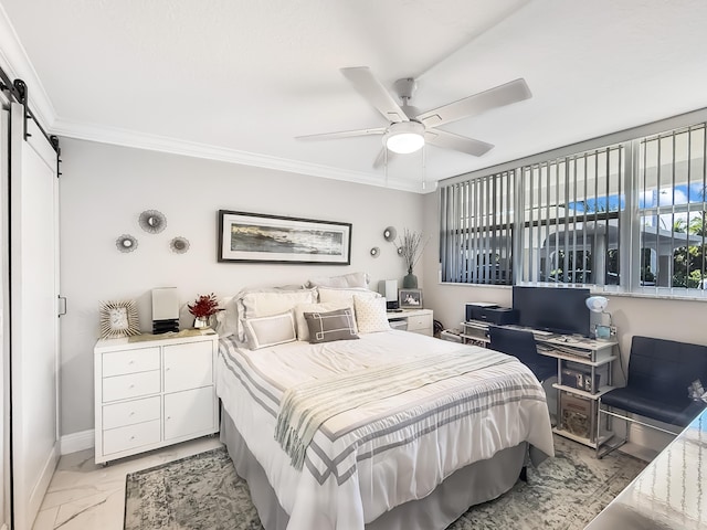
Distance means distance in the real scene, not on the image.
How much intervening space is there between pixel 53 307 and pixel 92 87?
5.06 feet

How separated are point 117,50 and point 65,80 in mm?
586

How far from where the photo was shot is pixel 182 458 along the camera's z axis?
254 centimetres

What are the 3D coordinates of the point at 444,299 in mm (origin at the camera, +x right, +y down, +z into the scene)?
(1204, 460, 4465)

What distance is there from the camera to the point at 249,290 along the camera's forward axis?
10.2ft

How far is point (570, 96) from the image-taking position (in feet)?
7.32

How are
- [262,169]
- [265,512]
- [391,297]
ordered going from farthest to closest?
1. [391,297]
2. [262,169]
3. [265,512]

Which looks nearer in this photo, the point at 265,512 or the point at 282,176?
the point at 265,512

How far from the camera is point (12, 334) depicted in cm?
169

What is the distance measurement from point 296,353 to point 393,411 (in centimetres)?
112

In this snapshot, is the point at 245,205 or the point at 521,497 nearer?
the point at 521,497

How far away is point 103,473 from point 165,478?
485mm

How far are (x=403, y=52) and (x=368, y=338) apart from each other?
2174 millimetres

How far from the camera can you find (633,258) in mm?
2842

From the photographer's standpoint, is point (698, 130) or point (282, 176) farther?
point (282, 176)

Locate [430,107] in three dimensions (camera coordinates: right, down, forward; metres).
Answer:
(0.54, -1.11, 2.38)

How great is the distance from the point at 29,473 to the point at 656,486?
2756 millimetres

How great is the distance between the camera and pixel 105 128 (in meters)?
2.70

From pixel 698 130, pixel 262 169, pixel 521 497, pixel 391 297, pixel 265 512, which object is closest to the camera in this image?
pixel 265 512

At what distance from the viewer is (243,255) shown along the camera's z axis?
3367 millimetres

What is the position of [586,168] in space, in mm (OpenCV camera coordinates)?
(2154, -895, 3131)

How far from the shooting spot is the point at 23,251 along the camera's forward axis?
5.85 feet

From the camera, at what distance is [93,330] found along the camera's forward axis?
8.96ft
